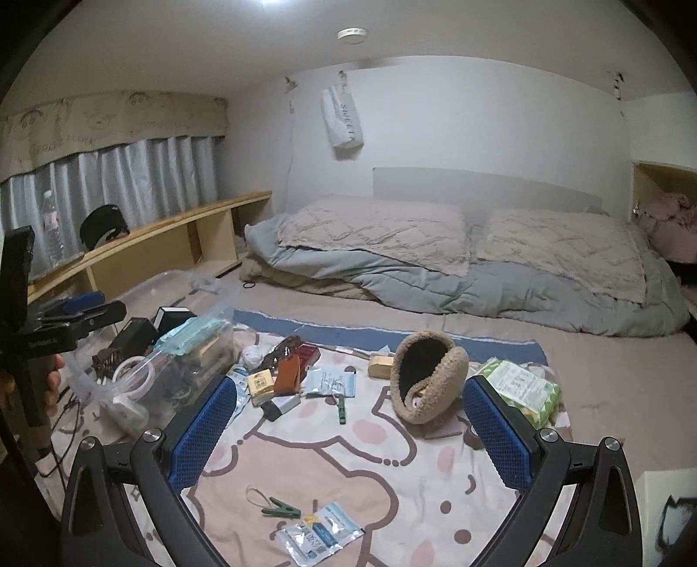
### Between the spot at 355,79 and the green tissue pack at 521,386, which is further from where the shot was taken?
The spot at 355,79

### the camera and the green clothespin at 281,508 more than 50 cm apart?
Nope

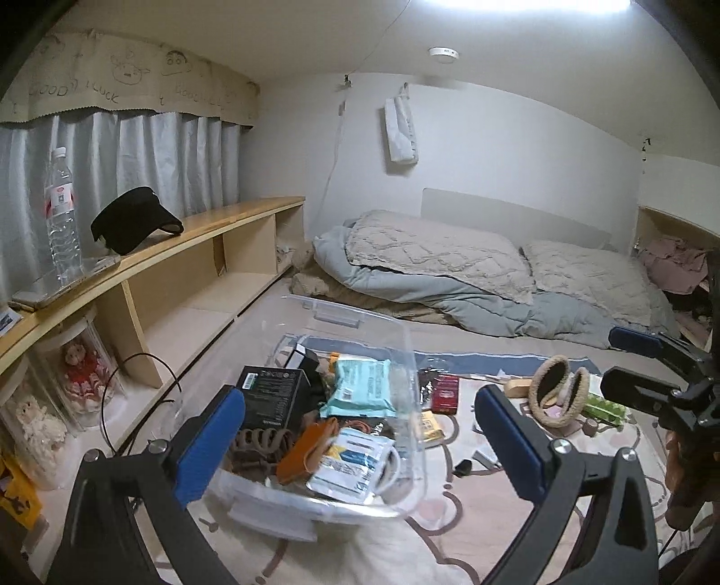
### Between the brown hair clip at 256,443 and the woven pouch at 558,391, which is further from where the shot was taken?
The woven pouch

### the camera and the spot at 418,275 more than 50 cm apart?
Yep

